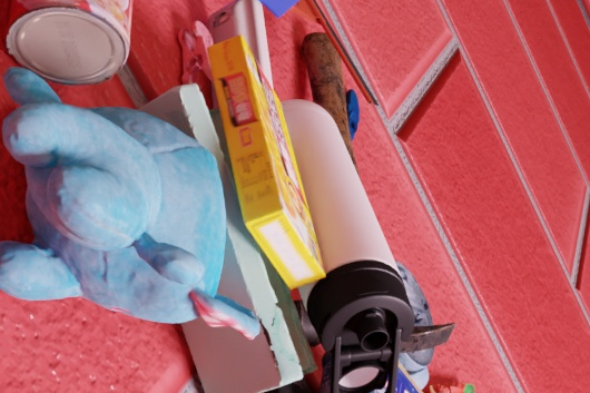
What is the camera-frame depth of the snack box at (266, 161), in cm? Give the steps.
Opposite edges: (229, 37), (294, 288)
Actual span parallel to the image plane ≈ 16.0 cm
Apparent span = √((294 - 229)² + (288 - 37)²) = 259 px
Focal length ≈ 1020 px
Depth = focal length × actual span / apparent span = 1020 × 16.0 / 259 = 63.0 cm
